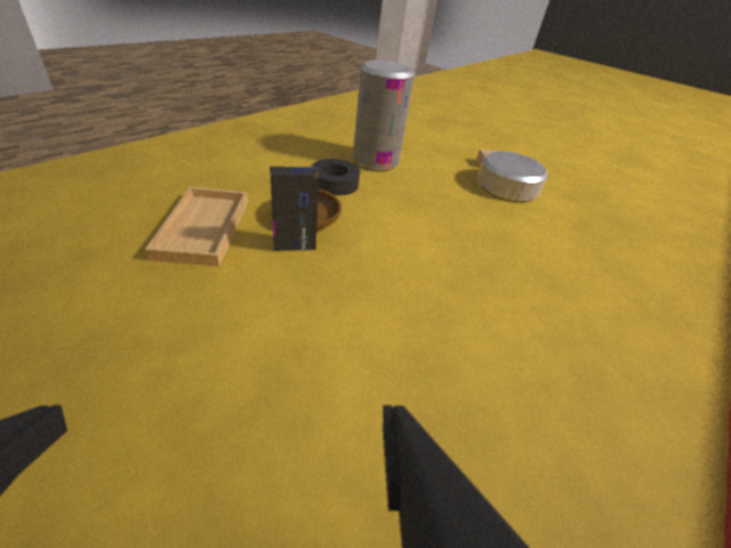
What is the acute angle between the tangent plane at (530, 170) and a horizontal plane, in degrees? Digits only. 0
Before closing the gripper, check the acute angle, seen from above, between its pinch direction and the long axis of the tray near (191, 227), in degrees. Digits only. 90
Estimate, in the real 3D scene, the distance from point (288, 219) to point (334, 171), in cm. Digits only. 16.6
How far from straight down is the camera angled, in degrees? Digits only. 50
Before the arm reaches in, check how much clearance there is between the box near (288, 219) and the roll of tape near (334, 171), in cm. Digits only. 9.5
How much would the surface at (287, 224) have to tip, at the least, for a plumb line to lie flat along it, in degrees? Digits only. 0
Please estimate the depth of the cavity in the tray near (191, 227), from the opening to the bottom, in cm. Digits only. 1.0
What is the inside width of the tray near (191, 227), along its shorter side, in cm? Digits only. 5.4
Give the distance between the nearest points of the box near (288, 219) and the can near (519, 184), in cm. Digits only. 25.3
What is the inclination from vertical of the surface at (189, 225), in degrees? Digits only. 90
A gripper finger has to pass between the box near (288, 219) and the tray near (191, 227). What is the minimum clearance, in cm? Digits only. 4.0
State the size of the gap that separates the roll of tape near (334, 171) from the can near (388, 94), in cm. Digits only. 3.0
